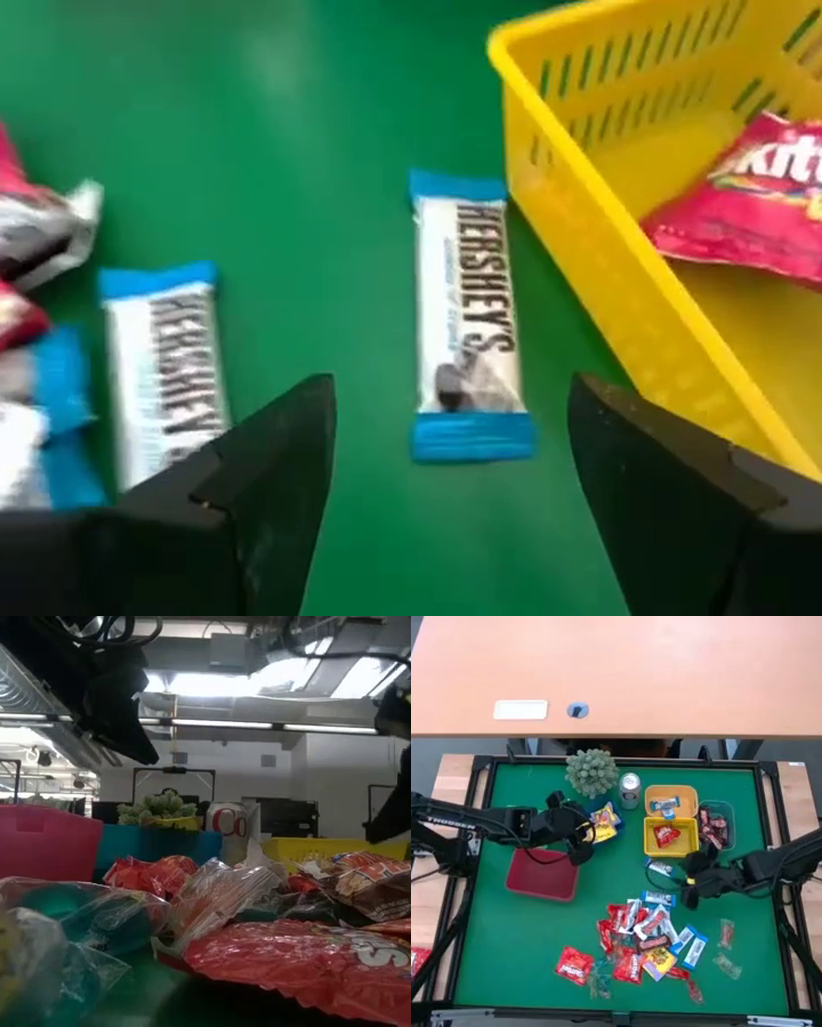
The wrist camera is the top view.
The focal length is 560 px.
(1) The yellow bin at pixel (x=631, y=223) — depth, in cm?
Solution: 12.1
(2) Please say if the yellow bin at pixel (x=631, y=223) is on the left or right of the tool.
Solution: right
